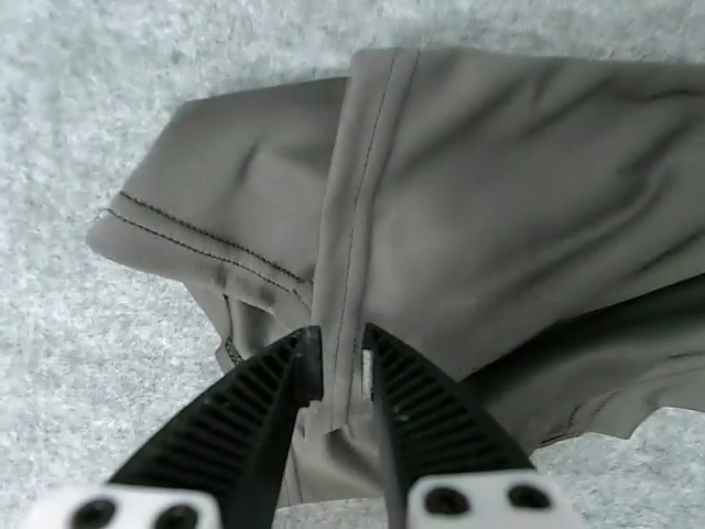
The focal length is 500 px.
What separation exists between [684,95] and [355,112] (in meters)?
0.106

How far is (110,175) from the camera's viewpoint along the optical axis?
18.4 cm

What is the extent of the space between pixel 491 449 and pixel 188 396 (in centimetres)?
17.6

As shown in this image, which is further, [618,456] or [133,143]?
[618,456]

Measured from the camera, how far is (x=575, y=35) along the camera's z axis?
16.7 centimetres

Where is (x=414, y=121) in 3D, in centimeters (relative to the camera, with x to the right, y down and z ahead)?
(2.4, -4.3, 15.9)

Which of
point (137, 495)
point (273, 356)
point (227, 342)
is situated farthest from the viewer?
point (227, 342)

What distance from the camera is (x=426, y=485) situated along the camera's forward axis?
74 mm

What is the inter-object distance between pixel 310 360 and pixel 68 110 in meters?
0.125

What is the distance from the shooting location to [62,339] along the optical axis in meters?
0.219

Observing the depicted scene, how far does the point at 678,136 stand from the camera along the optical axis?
0.529 feet

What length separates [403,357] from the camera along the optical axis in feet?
0.375

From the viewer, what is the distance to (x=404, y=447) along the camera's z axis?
88mm

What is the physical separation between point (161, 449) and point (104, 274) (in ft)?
0.440

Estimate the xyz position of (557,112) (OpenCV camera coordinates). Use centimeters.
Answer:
(7.0, -4.6, 16.1)

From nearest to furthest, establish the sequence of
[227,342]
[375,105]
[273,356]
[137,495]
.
[137,495] → [273,356] → [375,105] → [227,342]

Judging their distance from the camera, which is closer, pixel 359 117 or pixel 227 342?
pixel 359 117

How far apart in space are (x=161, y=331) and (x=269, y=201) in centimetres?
8.5

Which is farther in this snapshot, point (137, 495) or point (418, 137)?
point (418, 137)

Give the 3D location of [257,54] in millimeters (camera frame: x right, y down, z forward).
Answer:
(-27, -68, 167)

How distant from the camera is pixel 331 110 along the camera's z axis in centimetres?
16.2

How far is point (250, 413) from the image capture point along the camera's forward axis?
9.8 centimetres

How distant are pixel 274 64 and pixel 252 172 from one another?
0.037 m
